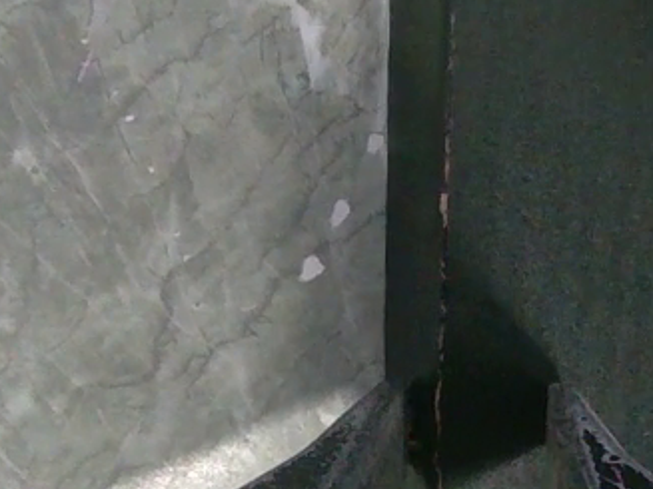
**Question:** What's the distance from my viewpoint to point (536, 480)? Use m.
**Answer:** Maybe 0.143 m.

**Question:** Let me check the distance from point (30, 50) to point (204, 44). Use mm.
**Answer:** Just about 24 mm.

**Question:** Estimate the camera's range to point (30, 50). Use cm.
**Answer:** Looks like 13.2 cm.

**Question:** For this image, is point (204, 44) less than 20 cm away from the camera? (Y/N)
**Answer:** Y

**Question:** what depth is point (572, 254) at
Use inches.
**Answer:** Its depth is about 5.3 in.

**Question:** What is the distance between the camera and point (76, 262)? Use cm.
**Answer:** It's roughly 14.1 cm from the lens.

